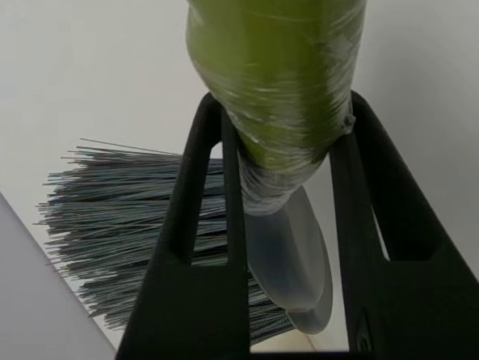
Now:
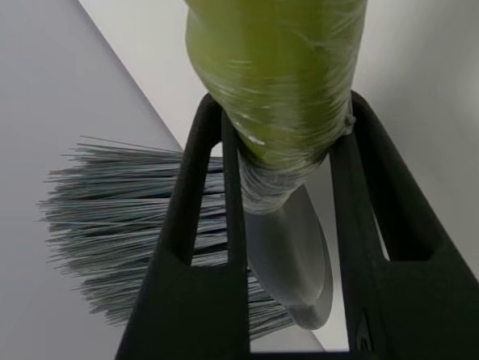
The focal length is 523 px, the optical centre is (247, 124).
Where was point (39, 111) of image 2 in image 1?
out of view
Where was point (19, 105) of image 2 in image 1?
out of view
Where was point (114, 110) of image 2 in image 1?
out of view
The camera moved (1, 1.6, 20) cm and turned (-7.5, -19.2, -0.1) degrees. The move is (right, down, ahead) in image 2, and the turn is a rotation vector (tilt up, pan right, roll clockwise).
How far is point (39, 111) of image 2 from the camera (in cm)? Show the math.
Same point in image 1: out of view, so can't triangulate
Estimated depth ≈ 29.8 cm
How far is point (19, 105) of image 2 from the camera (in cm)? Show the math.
Same point in image 1: out of view, so can't triangulate
Estimated depth ≈ 29.4 cm
